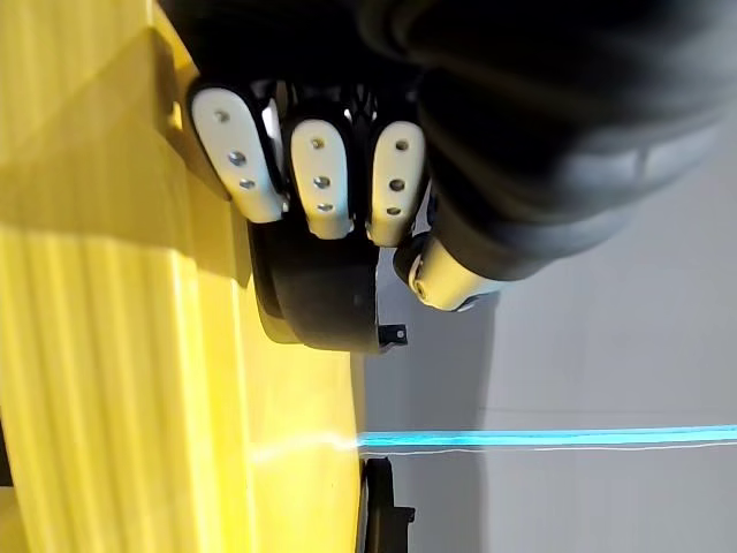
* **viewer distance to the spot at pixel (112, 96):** 6.7cm
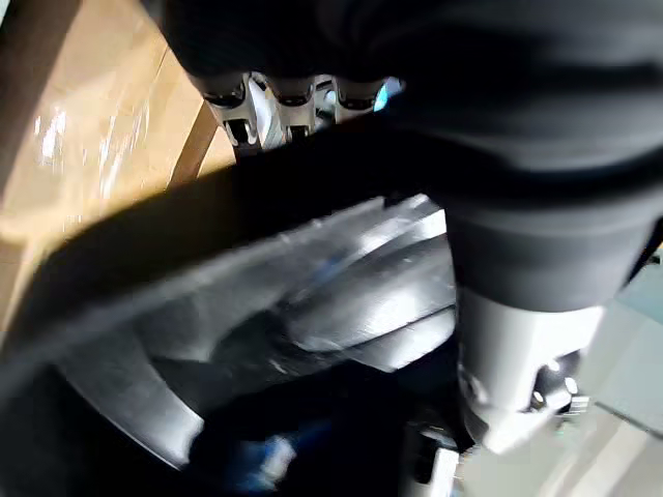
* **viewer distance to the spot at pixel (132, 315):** 8.5cm
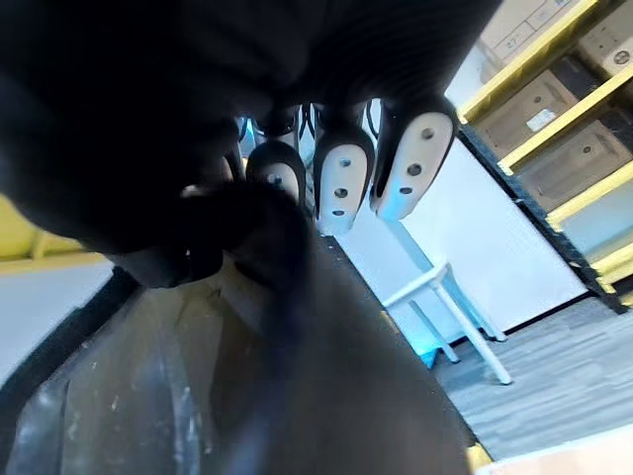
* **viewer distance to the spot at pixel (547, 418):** 109.1cm
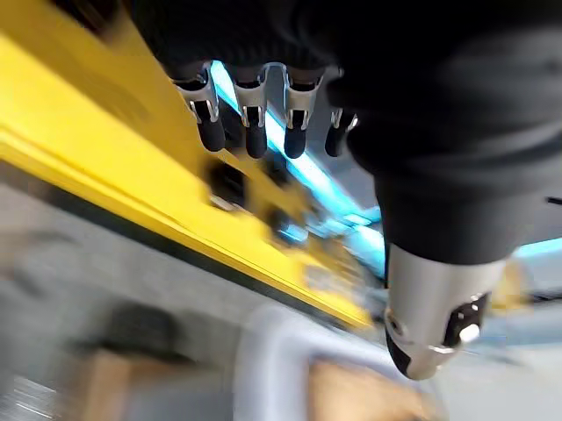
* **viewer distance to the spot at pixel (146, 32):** 7.2cm
